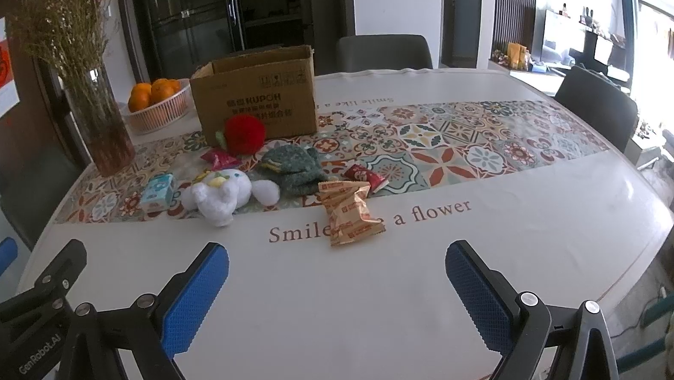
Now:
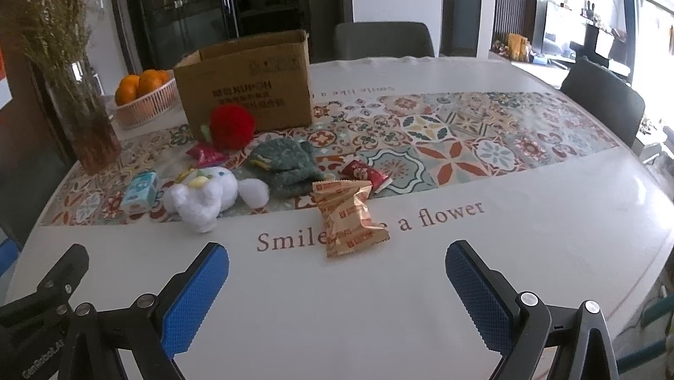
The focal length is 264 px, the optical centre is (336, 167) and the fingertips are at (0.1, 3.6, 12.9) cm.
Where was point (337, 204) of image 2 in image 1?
[340, 201]
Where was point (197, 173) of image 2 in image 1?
[215, 174]
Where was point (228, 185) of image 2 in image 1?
[243, 185]
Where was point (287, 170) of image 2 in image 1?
[296, 172]
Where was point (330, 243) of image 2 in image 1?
[334, 234]
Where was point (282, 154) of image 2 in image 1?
[291, 159]
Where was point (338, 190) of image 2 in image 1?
[341, 189]
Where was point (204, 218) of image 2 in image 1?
[223, 213]
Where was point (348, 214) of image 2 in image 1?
[350, 209]
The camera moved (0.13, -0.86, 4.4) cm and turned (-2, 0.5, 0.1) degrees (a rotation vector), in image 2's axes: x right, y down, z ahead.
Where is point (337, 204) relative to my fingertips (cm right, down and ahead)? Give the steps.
Same point in image 1: (340, 201)
Lens distortion: too large to triangulate
Depth ≈ 27.9 cm
Right of the camera = (x − centre x) × depth ÷ focal length = (337 − 336) × 27.9 ÷ 264 = 0.1 cm
Down from the camera = (y − centre y) × depth ÷ focal length = (204 − 167) × 27.9 ÷ 264 = 3.9 cm
From the fingertips = (right, down, depth) − fingertips = (0.1, 3.9, 27.9) − (0.1, 3.6, 12.9) = (0.0, 0.3, 15.0) cm
Between the fingers? no
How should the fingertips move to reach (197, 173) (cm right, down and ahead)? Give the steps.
Same point in image 1: (215, 174)
Lens distortion: too large to triangulate
Depth ≈ 29.1 cm
Right of the camera ≈ -17.0 cm
Down from the camera ≈ 0.8 cm
From the fingertips = (right, down, depth) − fingertips = (-17.0, 0.8, 29.1) − (0.1, 3.6, 12.9) = (-17.1, -2.8, 16.2) cm
Between the fingers? no
